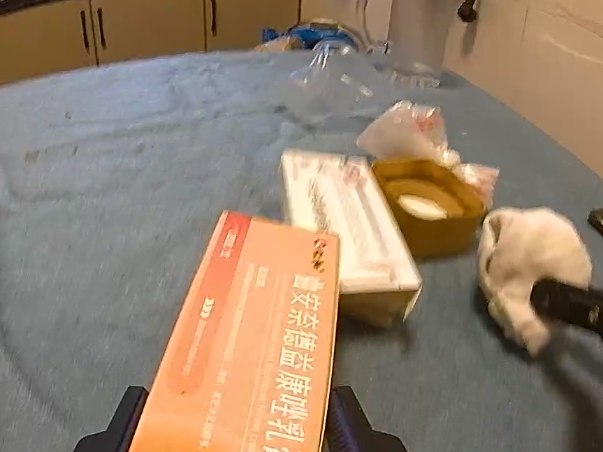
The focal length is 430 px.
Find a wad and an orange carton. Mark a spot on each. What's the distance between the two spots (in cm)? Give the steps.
Wad: at (523, 254), depth: about 16.5 cm
Orange carton: at (258, 352), depth: about 11.4 cm
Difference in the image plane: about 12.9 cm
Depth difference = 16.5 - 11.4 = 5.1 cm
Straight-line distance = sqrt(difference in the image plane^2 + depth difference^2) = sqrt(12.9^2 + 5.1^2) = 13.9 cm
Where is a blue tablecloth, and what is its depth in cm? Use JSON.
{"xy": [20, 268], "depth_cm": 21.6}
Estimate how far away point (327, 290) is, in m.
0.132
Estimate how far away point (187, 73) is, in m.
0.445
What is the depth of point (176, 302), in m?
0.202
